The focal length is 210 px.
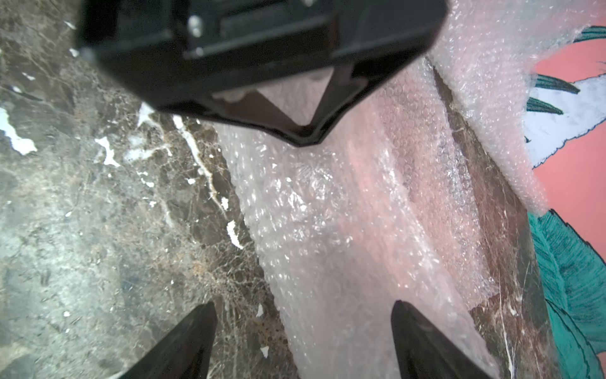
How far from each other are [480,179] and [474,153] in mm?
37

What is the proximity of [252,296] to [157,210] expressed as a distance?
88mm

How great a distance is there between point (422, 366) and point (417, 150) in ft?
0.759

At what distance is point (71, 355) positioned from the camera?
11.7 cm

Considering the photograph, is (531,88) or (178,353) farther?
(531,88)

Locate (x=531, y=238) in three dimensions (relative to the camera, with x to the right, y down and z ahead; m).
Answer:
(0.413, 0.073, 0.377)

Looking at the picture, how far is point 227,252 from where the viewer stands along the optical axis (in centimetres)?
15.7

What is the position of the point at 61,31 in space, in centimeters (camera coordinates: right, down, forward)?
(-14.9, -9.5, 13.2)

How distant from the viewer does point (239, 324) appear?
0.506 feet

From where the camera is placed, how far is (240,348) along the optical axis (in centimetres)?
15.2

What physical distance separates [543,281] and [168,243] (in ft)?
1.881

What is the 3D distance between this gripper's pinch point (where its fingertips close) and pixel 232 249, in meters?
0.083

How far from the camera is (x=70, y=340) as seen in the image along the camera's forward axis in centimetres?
11.8

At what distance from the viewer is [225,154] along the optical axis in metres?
0.165

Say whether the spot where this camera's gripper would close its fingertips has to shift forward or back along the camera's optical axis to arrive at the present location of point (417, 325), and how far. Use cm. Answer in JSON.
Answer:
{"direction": "back", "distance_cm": 1.9}

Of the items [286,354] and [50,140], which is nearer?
[50,140]

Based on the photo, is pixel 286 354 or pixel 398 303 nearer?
pixel 398 303

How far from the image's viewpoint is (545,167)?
1.160 ft

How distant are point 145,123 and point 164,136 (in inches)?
0.52

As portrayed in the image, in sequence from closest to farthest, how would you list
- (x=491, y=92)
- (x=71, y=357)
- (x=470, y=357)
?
(x=71, y=357) < (x=470, y=357) < (x=491, y=92)

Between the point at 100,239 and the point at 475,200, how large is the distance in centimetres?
41.5

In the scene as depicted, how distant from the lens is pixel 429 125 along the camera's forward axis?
0.886ft

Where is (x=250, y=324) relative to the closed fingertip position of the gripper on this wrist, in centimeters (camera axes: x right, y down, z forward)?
(-3.7, 3.9, 6.2)

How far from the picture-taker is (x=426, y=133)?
266 mm

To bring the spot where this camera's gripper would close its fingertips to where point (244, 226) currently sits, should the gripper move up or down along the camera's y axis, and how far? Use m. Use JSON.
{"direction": "up", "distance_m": 0.028}

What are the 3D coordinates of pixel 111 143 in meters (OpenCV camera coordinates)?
(-0.121, -0.030, 0.136)

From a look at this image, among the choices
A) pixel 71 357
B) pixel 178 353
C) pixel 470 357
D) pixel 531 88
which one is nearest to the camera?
pixel 178 353
